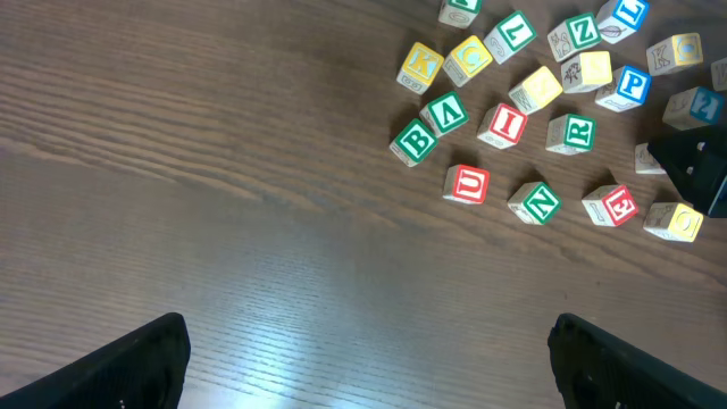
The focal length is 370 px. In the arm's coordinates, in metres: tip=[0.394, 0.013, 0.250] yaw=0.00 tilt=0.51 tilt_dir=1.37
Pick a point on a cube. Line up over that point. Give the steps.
Cube: at (511, 35)
Spot straight below the gripper: (334, 251)
Gap right in the picture ≈ 0.159 m
Gap up in the picture ≈ 0.202 m
Picture right, in the arm's axes = (cos(yaw), sin(yaw)) = (cos(0.00), sin(0.00)) = (1.000, 0.000)
Picture up, in the arm's axes = (-sin(yaw), cos(yaw)) = (0.000, 1.000)
Move = gap right · picture right + gap up · picture up = 0.159 · (1.000, 0.000) + 0.202 · (0.000, 1.000) = (0.159, 0.202) m
Goal = tip + move = (0.394, 0.013) + (0.159, 0.202) = (0.553, 0.215) m
Length of the move = √(0.159² + 0.202²) = 0.257 m
Lined up already (within 0.02 m)? 0.257 ≥ 0.02, so no
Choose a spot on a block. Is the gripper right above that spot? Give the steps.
Block: at (673, 222)
Spot straight below the gripper: (334, 251)
Gap right in the picture ≈ 0.323 m
Gap up in the picture ≈ 0.032 m
Picture right, in the arm's axes = (cos(yaw), sin(yaw)) = (cos(0.00), sin(0.00)) = (1.000, 0.000)
Picture up, in the arm's axes = (-sin(yaw), cos(yaw)) = (0.000, 1.000)
Move = gap right · picture right + gap up · picture up = 0.323 · (1.000, 0.000) + 0.032 · (0.000, 1.000) = (0.323, 0.032) m
Goal = tip + move = (0.394, 0.013) + (0.323, 0.032) = (0.717, 0.045) m
Length of the move = √(0.323² + 0.032²) = 0.325 m
Lined up (within 0.02 m)? 0.325 ≥ 0.02, so no
